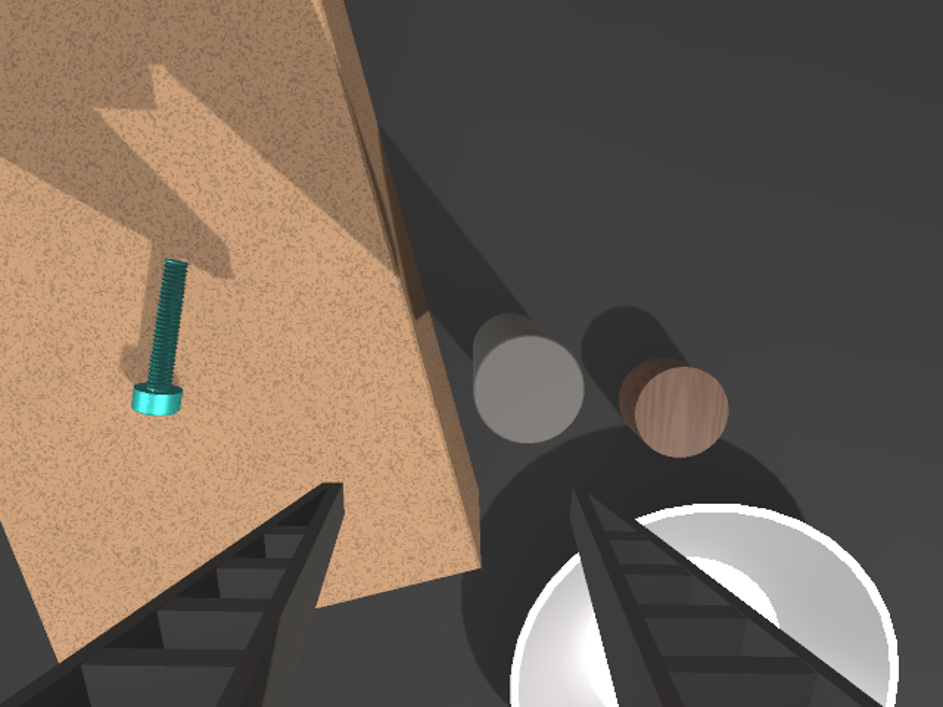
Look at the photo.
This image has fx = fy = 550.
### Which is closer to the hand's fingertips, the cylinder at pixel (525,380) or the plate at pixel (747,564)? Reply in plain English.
The answer is the cylinder.

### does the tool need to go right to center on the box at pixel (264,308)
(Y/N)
N

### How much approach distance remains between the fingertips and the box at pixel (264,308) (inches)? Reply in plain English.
2.1 in along the approach axis.

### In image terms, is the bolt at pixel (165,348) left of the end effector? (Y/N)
Y

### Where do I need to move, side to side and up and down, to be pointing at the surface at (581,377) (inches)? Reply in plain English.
Just 1.2 in right and 0.5 in up.

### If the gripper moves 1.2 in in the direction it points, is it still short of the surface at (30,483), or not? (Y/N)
Y

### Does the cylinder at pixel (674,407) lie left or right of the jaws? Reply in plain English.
Hmm, right.

